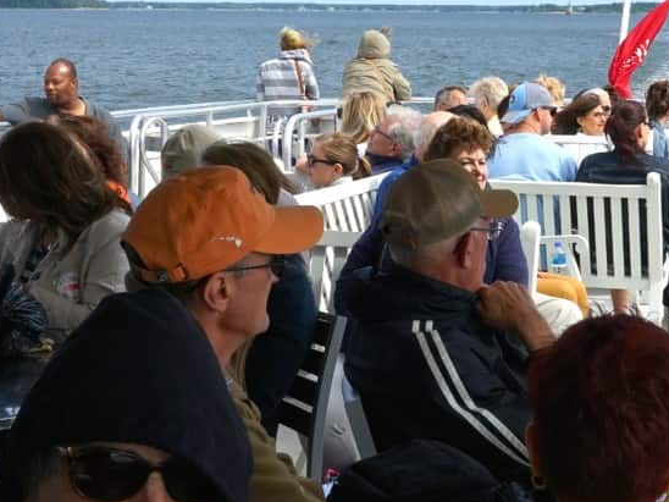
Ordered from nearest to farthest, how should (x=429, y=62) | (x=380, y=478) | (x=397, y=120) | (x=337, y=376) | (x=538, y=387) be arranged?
(x=538, y=387), (x=380, y=478), (x=337, y=376), (x=397, y=120), (x=429, y=62)

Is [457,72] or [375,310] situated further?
[457,72]

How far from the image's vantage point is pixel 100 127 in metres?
5.24

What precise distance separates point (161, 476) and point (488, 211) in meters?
2.27

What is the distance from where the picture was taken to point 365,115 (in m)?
8.34

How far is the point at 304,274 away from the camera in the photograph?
12.6ft

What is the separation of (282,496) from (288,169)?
873cm

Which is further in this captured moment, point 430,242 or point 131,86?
point 131,86

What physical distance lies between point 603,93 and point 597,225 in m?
2.74

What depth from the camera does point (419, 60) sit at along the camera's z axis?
256 ft

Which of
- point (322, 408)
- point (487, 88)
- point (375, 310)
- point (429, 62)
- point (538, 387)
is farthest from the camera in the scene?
point (429, 62)

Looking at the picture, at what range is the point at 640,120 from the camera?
6.87m

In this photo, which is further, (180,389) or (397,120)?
(397,120)

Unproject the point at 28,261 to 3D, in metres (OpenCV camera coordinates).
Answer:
(-0.85, 0.03, 4.09)

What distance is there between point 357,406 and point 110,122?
5137 millimetres

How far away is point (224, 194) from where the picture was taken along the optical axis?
269 centimetres

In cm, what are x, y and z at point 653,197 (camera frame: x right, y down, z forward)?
(147, -25, 660)

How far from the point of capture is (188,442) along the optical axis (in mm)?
1411

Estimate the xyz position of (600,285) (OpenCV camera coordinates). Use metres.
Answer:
(1.26, 0.16, 6.85)

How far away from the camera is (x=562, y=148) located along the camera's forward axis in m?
7.56

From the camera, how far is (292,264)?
380 cm

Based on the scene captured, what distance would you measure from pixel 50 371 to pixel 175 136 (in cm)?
366

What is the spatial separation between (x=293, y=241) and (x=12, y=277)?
1.46 m
